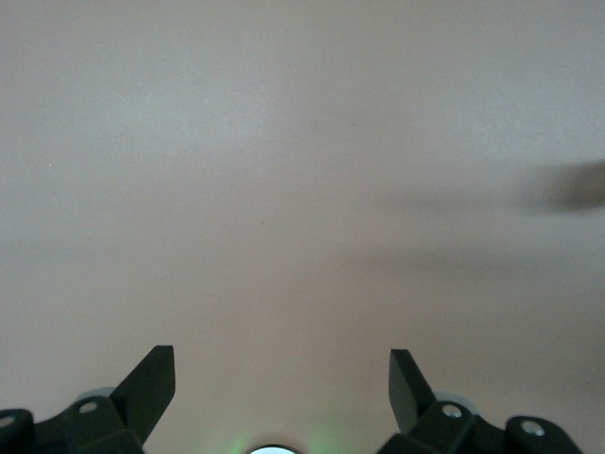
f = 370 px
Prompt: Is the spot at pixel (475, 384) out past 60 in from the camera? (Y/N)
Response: N

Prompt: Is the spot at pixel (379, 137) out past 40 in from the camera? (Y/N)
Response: N

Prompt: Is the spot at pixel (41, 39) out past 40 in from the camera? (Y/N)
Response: N

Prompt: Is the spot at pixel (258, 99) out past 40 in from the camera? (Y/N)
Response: N

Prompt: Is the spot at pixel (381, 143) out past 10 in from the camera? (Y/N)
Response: Y

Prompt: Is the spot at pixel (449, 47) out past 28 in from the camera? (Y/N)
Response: N

